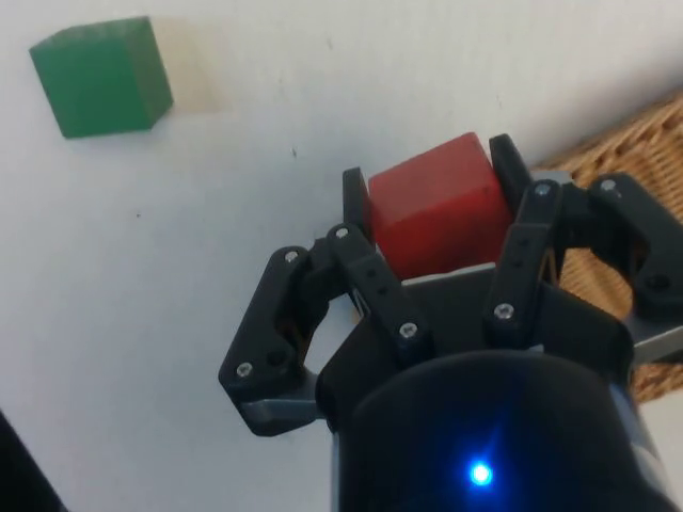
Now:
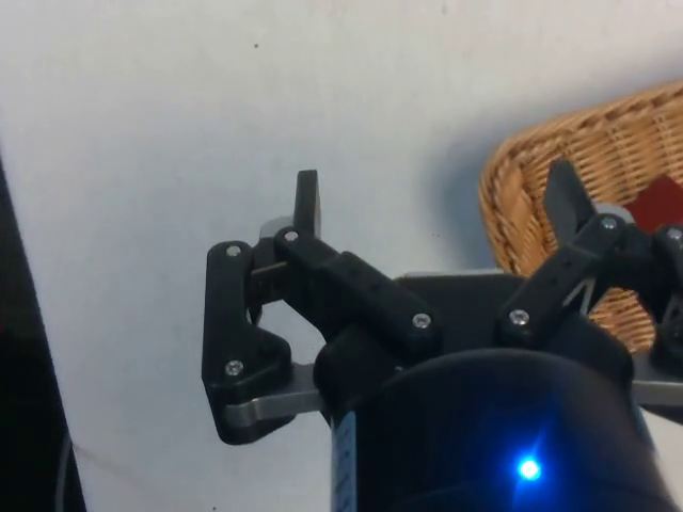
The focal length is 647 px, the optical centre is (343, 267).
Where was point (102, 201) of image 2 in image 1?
[49, 361]
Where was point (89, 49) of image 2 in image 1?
out of view
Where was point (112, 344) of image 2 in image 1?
[97, 469]
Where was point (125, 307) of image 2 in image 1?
[98, 439]
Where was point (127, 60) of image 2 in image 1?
[29, 249]
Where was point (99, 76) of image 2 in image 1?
[10, 266]
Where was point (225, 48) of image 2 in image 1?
[110, 222]
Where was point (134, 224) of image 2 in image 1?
[82, 374]
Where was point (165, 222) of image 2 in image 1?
[108, 367]
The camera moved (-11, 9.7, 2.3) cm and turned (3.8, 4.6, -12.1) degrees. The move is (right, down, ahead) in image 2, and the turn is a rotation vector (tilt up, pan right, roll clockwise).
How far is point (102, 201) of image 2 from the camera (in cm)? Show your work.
In image 1: (49, 361)
Lens distortion: small
With the camera's turn undone = (49, 361) rotated by (-3.8, -4.6, 12.1) degrees = (-38, 337)
Parallax in x = -38 − 102 = -140 px
Pixels from centre = -38 − 343 = -381 px
Depth = (focal length × move right − pixels from centre × move ahead) / parallax = (647 × (-11) − (-381) × 2.3) / (-140) = (-7117 − (-876.3)) / (-140) = -6240.7 / (-140) = 44.6 cm
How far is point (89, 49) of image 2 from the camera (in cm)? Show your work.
In image 1: out of view, so can't triangulate
Depth by eye ≈ 40.5 cm
